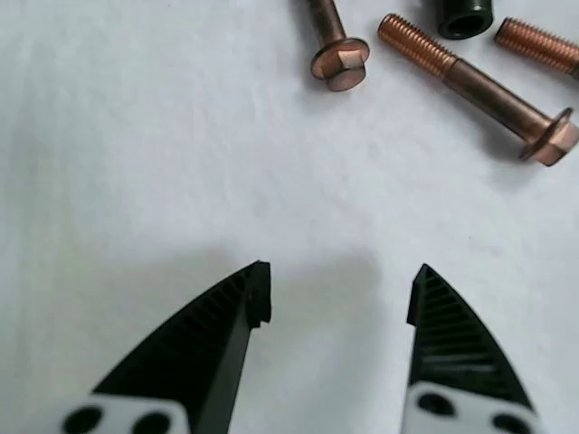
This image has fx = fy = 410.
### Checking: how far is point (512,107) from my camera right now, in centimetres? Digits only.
13.1

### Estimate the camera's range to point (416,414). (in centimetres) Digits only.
7.3

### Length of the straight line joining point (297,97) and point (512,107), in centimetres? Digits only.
7.0

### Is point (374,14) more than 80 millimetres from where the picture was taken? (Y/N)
Y

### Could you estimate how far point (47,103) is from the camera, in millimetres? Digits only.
152

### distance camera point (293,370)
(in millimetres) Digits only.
132

